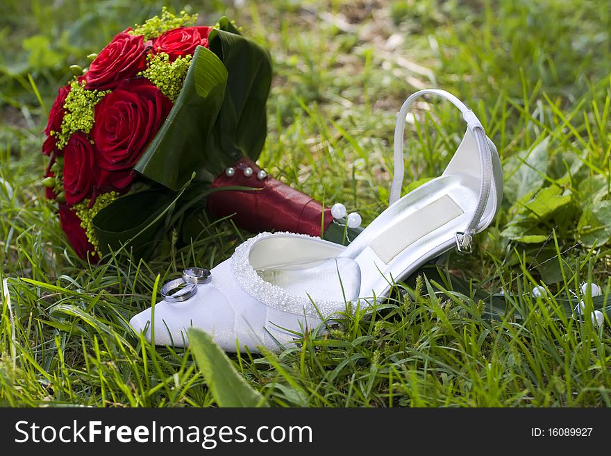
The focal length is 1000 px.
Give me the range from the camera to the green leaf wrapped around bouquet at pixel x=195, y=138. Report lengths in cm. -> Approximately 68.8 cm.
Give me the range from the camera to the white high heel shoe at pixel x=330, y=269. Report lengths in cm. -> Approximately 70.4 cm.
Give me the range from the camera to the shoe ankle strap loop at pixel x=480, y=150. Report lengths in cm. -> Approximately 65.3 cm.
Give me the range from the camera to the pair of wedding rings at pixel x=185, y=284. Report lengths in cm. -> Approximately 66.5 cm.
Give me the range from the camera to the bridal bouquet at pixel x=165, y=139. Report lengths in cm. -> Approximately 66.4 cm.
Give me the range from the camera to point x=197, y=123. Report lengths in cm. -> Approximately 68.4 cm.
